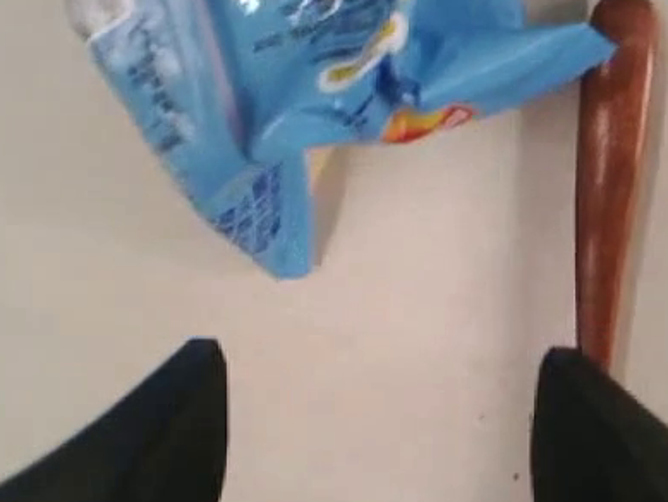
Question: The spot at pixel <359, 18> from the spot at pixel <409, 483>, distance? I need it in centimeters. Tell me briefly.
Answer: Estimated: 13.6 centimetres.

Question: Compare the spot at pixel <605, 453> with the spot at pixel <4, 406>: which one is closer to the camera? Answer in a sentence.
Answer: The nearer one is the spot at pixel <605, 453>.

Question: So how much further back is the spot at pixel <69, 202> than the spot at pixel <251, 0>, then? I need it in centimeters. Answer in a sentence.
Answer: That's about 10.4 centimetres.

Question: Which of the spot at pixel <409, 483> or the spot at pixel <359, 18> is the shorter distance from the camera? Answer in a sentence.
Answer: The spot at pixel <359, 18> is closer.

Question: Kindly provide the distance between the spot at pixel <605, 453> and the spot at pixel <69, 202>. I need it in centimeters. Tell me briefly.
Answer: 20.3 centimetres

Question: In three-dimensional space, how far apart are the spot at pixel <217, 148> and the spot at pixel <251, 0>? I need it in centimeters. Tell me briefly.
Answer: Roughly 2.9 centimetres.

Question: How far is the spot at pixel <217, 148> from me, looking through this camera? I need it in centimeters. Answer in a sentence.
Answer: I'd say 16.4 centimetres.

